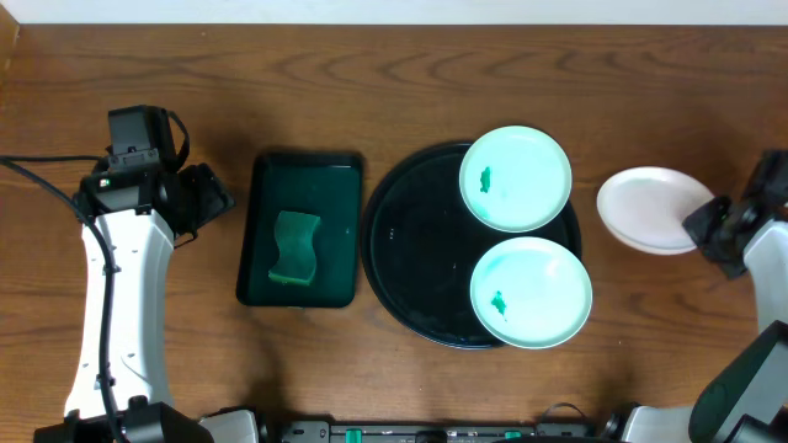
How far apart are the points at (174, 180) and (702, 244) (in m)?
0.68
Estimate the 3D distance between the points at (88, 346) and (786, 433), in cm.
54.4
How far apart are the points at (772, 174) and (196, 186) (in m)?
0.69
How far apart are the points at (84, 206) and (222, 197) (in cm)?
22.7
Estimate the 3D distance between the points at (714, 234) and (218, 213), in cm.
63.7
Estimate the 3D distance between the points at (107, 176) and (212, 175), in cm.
20.9
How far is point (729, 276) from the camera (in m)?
0.76
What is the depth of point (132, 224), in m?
0.48
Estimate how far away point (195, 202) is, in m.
0.67
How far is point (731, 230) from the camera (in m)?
0.64
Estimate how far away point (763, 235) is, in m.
0.57
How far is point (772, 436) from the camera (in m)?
0.44
